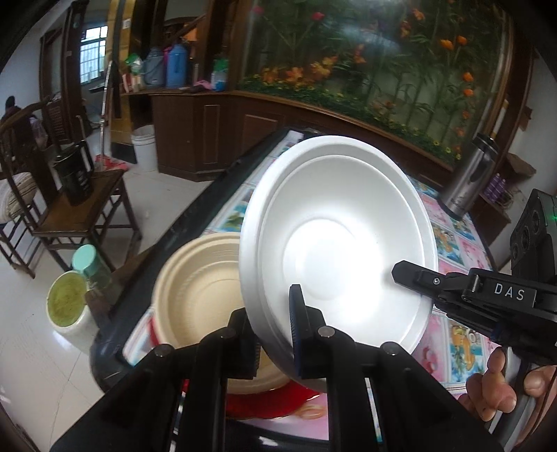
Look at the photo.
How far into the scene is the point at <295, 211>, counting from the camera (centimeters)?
13.4

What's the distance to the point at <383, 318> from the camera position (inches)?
5.3

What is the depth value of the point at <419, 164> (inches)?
45.2

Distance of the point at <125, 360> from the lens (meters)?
0.163

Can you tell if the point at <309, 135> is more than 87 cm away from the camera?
no

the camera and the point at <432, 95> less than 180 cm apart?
yes

